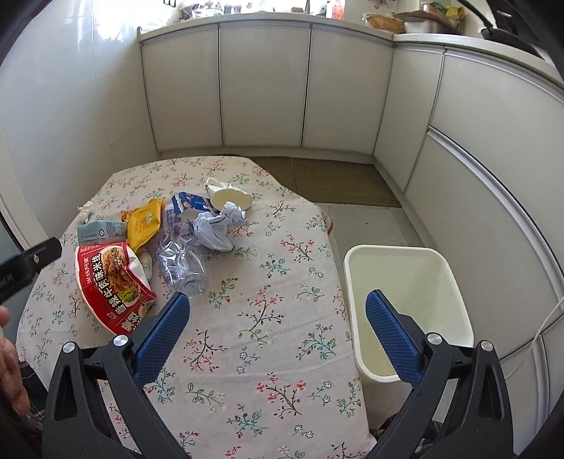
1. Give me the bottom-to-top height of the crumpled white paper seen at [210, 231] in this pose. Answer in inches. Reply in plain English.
In this pose, the height of the crumpled white paper seen at [210, 231] is 3 inches.
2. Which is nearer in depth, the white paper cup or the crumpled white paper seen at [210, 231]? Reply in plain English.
Of the white paper cup and the crumpled white paper seen at [210, 231], the shallower in depth is the crumpled white paper.
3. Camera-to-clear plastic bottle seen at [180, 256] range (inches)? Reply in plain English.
The clear plastic bottle seen at [180, 256] appears at a camera distance of 11 inches.
